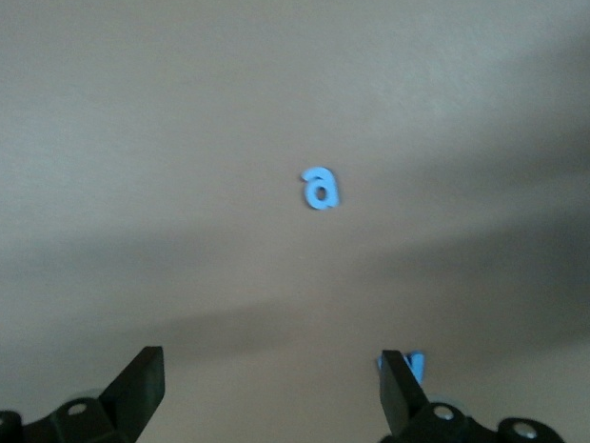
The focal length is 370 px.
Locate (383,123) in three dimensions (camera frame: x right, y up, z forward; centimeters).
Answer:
(7.1, 7.8, 29.4)

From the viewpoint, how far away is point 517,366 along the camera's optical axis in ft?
1.089

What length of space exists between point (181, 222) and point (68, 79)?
13.4cm

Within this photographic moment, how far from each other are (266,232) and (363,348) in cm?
13.4

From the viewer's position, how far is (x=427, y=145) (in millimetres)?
298

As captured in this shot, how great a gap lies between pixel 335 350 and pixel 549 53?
0.976 feet

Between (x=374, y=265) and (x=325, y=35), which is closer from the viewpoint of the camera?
(x=325, y=35)

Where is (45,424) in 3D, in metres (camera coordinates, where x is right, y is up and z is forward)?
(-0.073, -0.060, 0.107)

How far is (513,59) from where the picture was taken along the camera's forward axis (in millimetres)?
290

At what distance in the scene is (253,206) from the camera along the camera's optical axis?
0.981 ft

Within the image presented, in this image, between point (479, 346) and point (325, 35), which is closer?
point (325, 35)

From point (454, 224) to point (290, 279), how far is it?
5.73 inches

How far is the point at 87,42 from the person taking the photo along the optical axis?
27.4 centimetres

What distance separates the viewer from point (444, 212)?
1.009ft

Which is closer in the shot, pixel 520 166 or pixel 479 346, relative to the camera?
pixel 520 166

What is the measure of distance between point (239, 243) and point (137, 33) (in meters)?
0.175

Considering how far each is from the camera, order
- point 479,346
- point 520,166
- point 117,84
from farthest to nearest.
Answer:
point 479,346
point 520,166
point 117,84

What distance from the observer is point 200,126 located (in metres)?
0.287

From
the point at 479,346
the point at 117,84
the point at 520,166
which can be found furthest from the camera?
the point at 479,346

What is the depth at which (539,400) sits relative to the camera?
33.8cm

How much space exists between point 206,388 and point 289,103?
0.826 ft

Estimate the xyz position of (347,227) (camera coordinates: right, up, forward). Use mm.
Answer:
(44, -5, 306)

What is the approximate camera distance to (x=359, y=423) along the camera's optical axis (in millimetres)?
333
